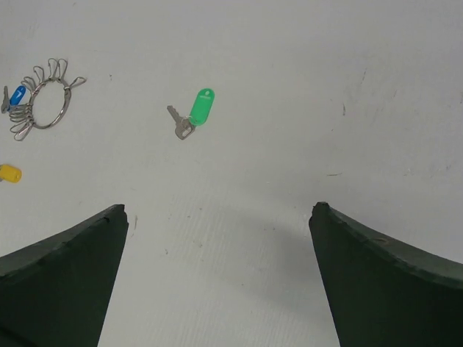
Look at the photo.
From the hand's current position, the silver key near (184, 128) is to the left.
